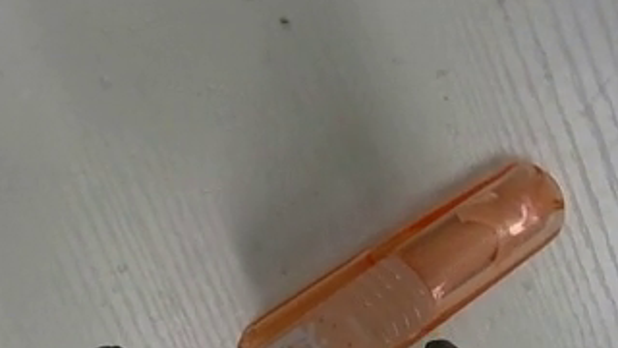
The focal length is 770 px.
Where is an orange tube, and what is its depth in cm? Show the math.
Pixel: (406, 290)
Opposite edges: (377, 244), (434, 327)
Size in the image = √((434 − 377)² + (327 − 244)²) = 101 px
Physical size ≈ 2.3 cm
Distance = focal length × physical size / size in the image = 770 × 2.3 / 101 = 17.5 cm
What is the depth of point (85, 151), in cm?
19.0
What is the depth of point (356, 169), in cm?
18.3
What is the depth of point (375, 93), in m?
0.178
